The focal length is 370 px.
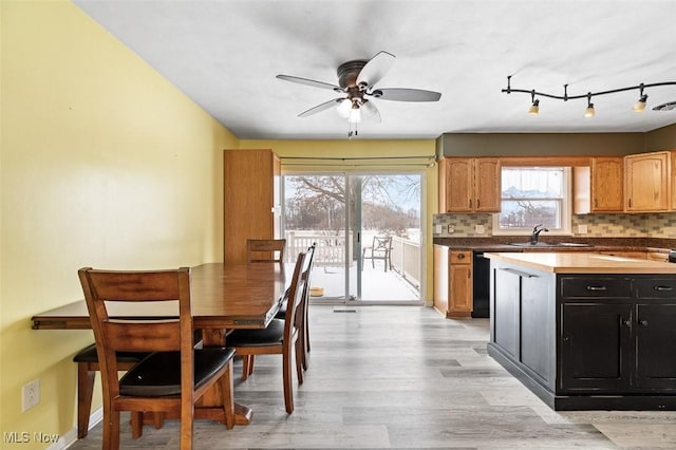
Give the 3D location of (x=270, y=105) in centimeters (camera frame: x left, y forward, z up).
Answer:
(67, 370, 119)

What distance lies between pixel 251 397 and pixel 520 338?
6.47 feet

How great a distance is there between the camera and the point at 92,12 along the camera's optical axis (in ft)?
6.82

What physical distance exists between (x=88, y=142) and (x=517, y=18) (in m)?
2.56

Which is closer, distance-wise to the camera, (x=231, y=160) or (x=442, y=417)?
(x=442, y=417)

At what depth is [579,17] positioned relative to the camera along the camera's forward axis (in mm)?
2137

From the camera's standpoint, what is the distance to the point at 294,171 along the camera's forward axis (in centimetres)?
530

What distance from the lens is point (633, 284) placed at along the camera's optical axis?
91.1 inches

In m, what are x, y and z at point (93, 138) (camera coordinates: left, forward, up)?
(1.42, 2.16, 0.50)

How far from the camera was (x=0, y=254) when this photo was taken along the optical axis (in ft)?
5.18

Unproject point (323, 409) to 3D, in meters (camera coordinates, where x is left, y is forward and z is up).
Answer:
(0.09, 2.33, -1.16)

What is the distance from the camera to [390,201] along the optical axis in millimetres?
5375

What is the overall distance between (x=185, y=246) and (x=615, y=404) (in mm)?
3448

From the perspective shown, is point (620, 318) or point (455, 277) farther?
point (455, 277)

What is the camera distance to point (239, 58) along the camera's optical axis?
266 centimetres

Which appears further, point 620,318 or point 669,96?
point 669,96

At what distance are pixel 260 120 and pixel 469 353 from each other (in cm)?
327

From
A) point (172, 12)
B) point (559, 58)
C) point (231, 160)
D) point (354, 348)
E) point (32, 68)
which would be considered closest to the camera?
point (32, 68)

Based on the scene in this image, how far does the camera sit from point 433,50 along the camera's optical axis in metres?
2.54

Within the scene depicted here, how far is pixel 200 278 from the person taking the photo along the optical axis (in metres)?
2.74

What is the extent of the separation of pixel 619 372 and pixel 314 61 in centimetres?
289

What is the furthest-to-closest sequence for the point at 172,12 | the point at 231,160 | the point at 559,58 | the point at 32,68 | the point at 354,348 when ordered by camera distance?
1. the point at 231,160
2. the point at 354,348
3. the point at 559,58
4. the point at 172,12
5. the point at 32,68

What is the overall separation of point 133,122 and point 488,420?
2.99 m
